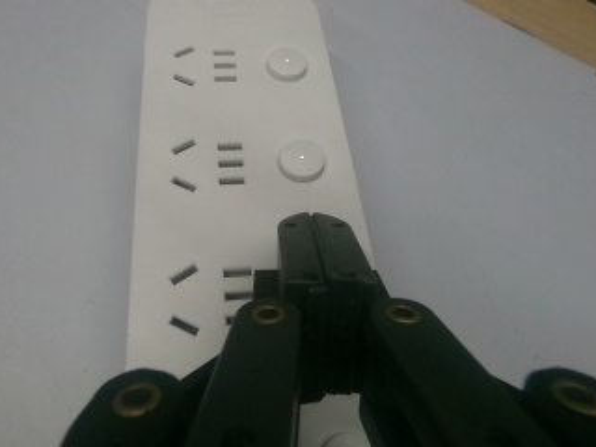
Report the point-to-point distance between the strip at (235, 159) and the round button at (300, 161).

2.0 centimetres

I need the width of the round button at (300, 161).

1.4 centimetres

